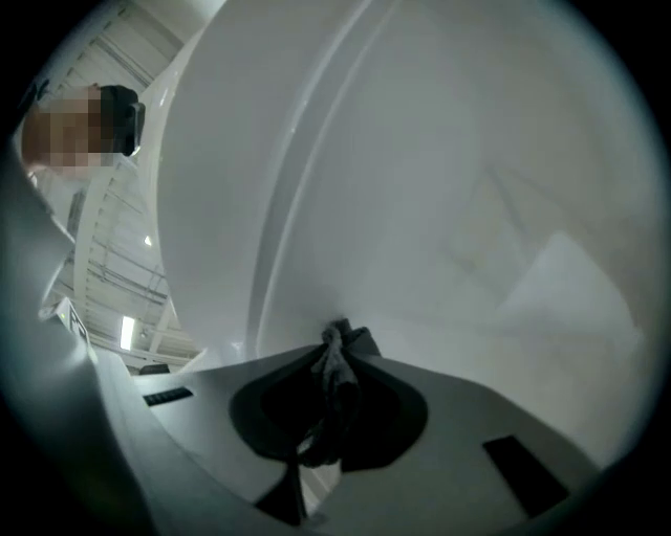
**Question:** depth from camera for the cloth near 333,394
Use a full sentence.
**Answer:** The image puts the cloth near 333,394 at a depth of 7.7 centimeters.

**Question:** Checking: how far is the spot at 376,365 from my camera right now? Use a full sentence.
**Answer:** The estimated depth of the spot at 376,365 from the camera is 7.3 centimeters.

**Question:** What's the depth of the spot at 384,363 in this frame? Use a full sentence.
**Answer:** The distance between the lens and the spot at 384,363 is 7.5 centimeters.

**Question:** please estimate depth for the spot at 354,362
Use a full sentence.
**Answer:** Looking through the camera, the spot at 354,362 is about 8.2 centimeters away.

**Question:** Can you tell how far the spot at 395,375 is from the camera? Use a full sentence.
**Answer:** Along the camera's viewing axis, the spot at 395,375 is 6.3 centimeters out.

**Question:** Guess how far the spot at 377,373 is from the lens. Use a full sentence.
**Answer:** The camera is separated from the spot at 377,373 by 6.9 centimeters.

**Question:** Find the depth of the spot at 316,362. Use a full sentence.
**Answer:** The scene depth at the spot at 316,362 is 8.6 centimeters.

**Question:** Any idea how far the spot at 332,380 is from the cloth near 333,394? Use a full sentence.
**Answer:** The spot at 332,380 and the cloth near 333,394 are 0.8 centimeters apart.

